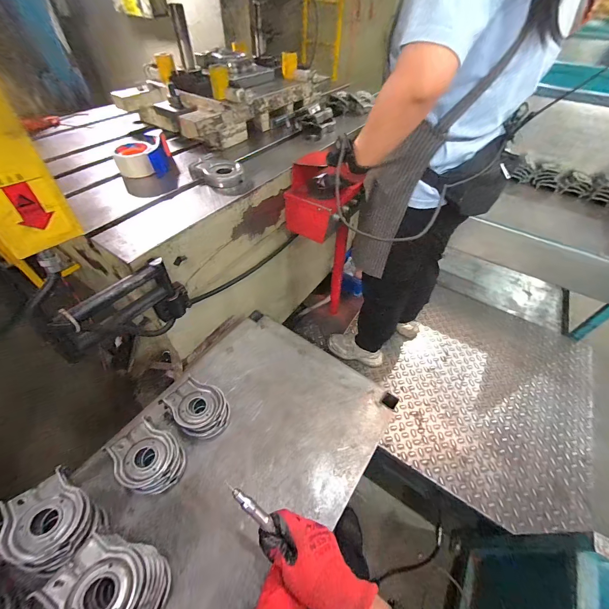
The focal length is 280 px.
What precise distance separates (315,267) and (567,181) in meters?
1.435

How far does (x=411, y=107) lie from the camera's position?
1.519 feet

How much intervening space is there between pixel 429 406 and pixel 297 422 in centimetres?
72.5

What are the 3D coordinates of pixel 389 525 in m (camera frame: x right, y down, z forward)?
(0.353, 0.915, 1.170)

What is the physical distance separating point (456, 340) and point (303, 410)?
101.0 cm

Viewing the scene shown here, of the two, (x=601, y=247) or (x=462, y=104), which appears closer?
(x=462, y=104)

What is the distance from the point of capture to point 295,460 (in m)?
0.641

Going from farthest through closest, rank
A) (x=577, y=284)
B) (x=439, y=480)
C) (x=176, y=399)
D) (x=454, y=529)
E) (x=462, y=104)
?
(x=577, y=284) > (x=454, y=529) > (x=439, y=480) > (x=176, y=399) > (x=462, y=104)

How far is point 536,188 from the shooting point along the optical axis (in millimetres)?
1550

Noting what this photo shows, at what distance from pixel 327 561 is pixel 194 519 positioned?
1.170ft

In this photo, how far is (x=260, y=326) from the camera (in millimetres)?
867

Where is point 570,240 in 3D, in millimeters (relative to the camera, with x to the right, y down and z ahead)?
(1187, -287, 1259)

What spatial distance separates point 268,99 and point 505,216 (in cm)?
113.1

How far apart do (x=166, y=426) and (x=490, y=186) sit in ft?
3.209

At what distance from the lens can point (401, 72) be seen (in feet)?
1.461

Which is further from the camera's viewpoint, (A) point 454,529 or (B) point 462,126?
(A) point 454,529

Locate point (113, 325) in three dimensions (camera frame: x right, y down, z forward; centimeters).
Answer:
(-33.9, 3.8, 50.2)

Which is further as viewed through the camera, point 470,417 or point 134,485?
point 470,417

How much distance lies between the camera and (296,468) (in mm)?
628

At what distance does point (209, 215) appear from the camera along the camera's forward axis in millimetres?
613

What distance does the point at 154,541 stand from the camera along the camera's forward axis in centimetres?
54.2

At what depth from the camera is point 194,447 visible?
65.5 cm

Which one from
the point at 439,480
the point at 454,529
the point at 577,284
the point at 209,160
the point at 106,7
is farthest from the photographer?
the point at 106,7
